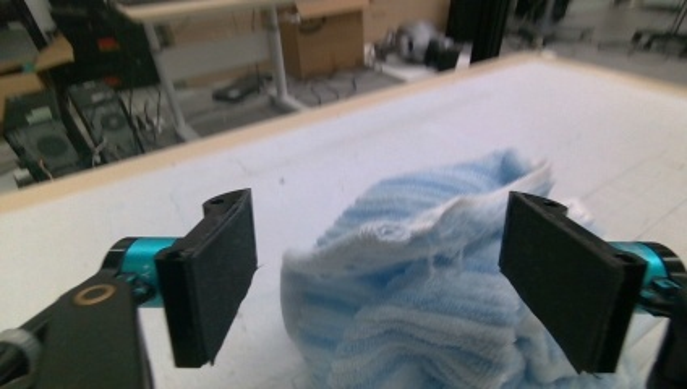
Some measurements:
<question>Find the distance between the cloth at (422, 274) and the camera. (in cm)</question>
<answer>13 centimeters</answer>
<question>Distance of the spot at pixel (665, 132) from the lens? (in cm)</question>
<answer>39 centimeters</answer>
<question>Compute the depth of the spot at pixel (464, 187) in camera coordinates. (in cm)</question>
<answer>17 centimeters</answer>
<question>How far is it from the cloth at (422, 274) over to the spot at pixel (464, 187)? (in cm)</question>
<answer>6 centimeters</answer>
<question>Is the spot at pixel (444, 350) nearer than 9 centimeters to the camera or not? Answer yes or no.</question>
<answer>no</answer>
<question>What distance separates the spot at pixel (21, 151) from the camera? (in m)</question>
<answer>1.19 meters</answer>
